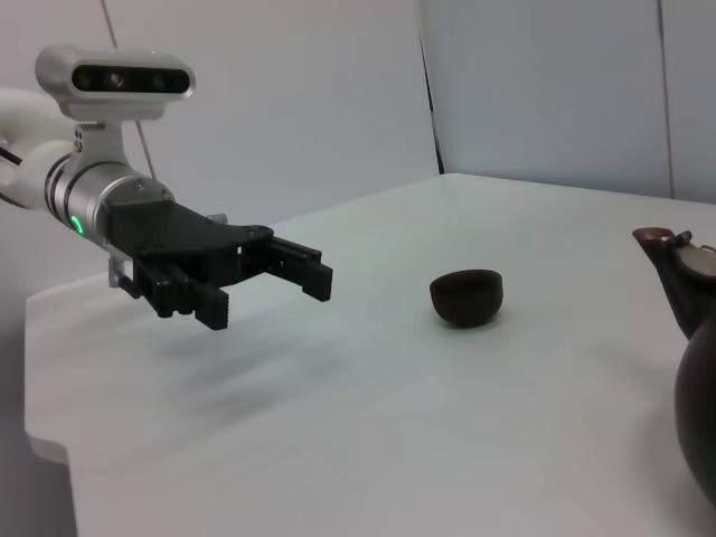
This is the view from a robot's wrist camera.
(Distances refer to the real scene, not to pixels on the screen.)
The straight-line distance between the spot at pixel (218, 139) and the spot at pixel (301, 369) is 467 mm.
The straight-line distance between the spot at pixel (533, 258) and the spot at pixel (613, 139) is 228 mm.
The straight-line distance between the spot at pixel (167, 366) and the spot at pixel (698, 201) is 516 mm.
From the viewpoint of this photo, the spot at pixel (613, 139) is 729 mm away.
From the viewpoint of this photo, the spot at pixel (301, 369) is 460 mm away.
